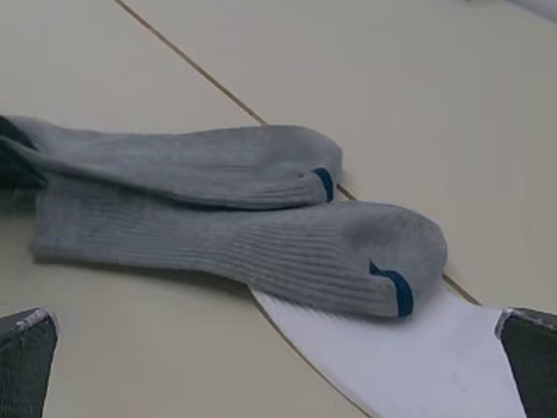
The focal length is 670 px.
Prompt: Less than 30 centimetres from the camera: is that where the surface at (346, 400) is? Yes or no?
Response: Yes.

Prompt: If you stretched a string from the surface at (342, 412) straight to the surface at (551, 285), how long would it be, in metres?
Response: Approx. 0.138 metres.

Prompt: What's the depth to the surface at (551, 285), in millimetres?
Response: Approx. 318 millimetres.

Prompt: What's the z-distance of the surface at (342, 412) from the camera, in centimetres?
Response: Approx. 23.5 centimetres.

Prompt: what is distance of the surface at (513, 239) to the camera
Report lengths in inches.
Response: Approx. 13.6 inches.

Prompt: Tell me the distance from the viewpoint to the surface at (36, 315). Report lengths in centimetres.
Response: Approx. 9.1 centimetres.

